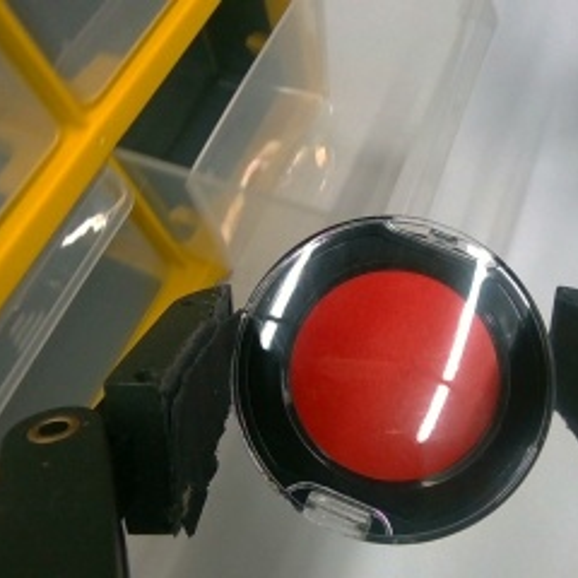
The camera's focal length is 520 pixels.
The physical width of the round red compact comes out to 2 inches.
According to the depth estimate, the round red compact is 3 inches from the camera.
